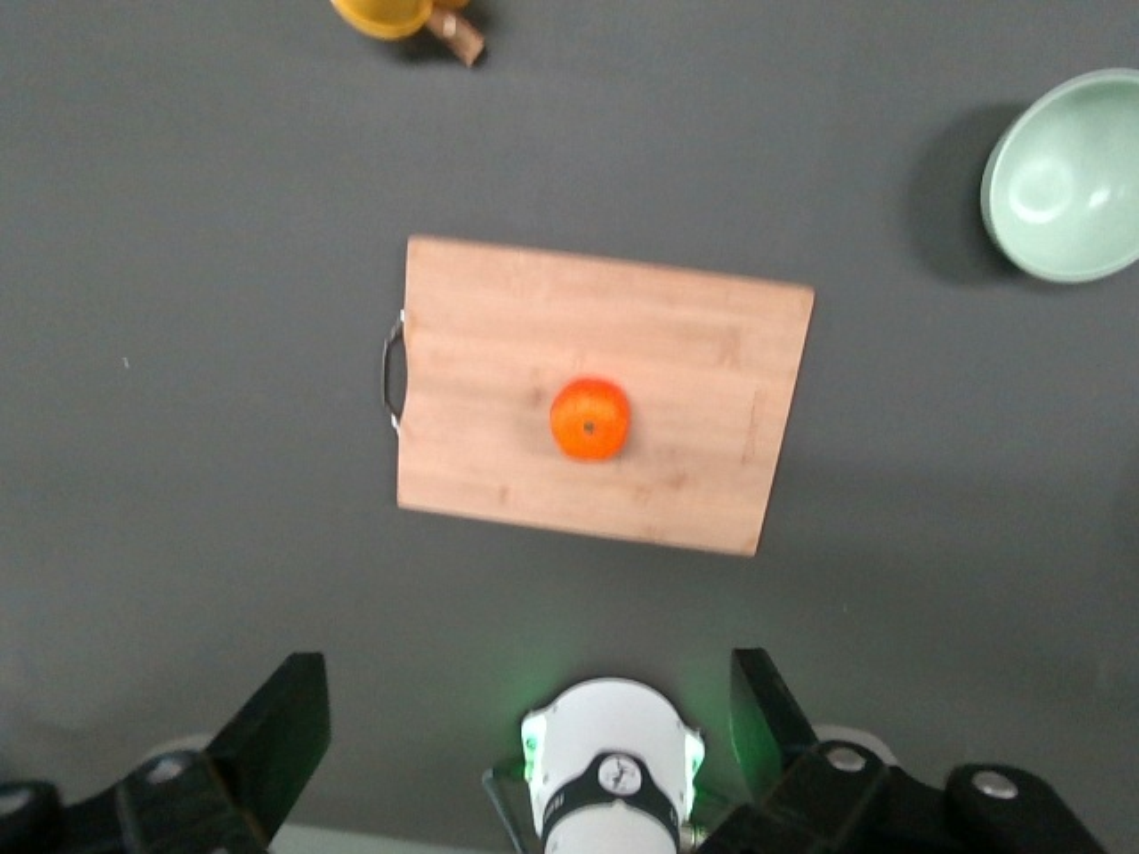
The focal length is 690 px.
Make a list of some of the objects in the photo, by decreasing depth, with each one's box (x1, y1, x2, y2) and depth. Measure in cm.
1. wooden cutting board: [397, 237, 813, 555]; 57.2 cm
2. orange fruit: [550, 377, 630, 461]; 53.4 cm
3. light green bowl: [981, 69, 1139, 283]; 51.5 cm

